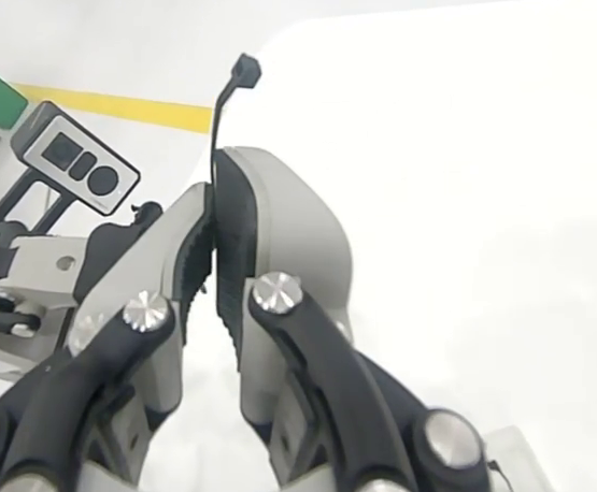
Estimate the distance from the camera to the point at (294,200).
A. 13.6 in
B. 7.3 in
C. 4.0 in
C
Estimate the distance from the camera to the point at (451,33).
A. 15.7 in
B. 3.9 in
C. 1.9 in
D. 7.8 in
A
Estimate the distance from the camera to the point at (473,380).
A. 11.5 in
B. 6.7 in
A
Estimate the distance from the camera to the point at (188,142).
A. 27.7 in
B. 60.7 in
B
